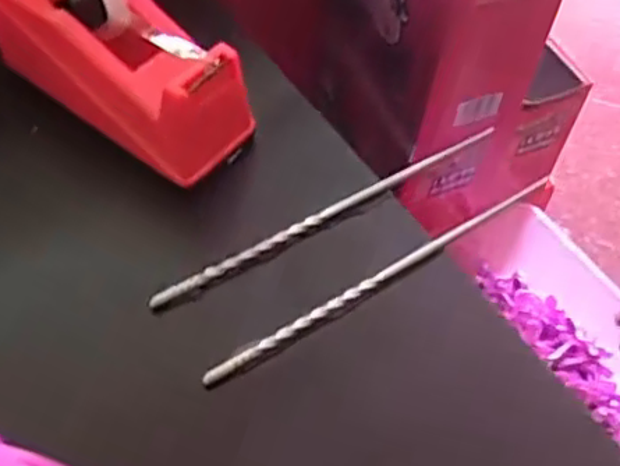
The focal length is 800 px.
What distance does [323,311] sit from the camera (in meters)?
0.396

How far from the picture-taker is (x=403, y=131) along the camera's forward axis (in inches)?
27.22

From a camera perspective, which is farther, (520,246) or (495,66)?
(520,246)

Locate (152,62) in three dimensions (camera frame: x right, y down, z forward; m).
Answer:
(-0.082, -0.088, 0.418)

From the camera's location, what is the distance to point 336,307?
0.398m

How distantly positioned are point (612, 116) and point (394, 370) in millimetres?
1455

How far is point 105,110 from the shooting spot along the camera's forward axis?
1.431ft

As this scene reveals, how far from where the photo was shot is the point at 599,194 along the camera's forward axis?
1.548 metres

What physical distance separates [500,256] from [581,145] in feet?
2.601

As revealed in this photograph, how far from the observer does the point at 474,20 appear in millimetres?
592

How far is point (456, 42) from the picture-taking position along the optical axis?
61.2 cm

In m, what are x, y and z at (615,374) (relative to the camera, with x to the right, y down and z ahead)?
(0.335, 0.155, 0.868)

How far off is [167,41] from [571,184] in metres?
1.246

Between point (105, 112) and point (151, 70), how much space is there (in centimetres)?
4.1

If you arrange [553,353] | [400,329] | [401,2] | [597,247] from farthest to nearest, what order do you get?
1. [597,247]
2. [553,353]
3. [401,2]
4. [400,329]

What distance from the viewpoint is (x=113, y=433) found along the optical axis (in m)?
0.491

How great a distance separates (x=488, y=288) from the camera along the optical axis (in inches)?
34.88

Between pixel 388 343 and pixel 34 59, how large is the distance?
25.1 cm

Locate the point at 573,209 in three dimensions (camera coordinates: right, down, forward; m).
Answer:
(0.496, -0.043, 1.492)

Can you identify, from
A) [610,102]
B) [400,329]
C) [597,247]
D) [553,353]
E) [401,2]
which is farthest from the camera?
[610,102]

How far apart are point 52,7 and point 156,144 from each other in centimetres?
8.8

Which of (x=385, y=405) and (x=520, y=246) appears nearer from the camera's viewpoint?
(x=385, y=405)

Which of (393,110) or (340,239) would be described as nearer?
(340,239)
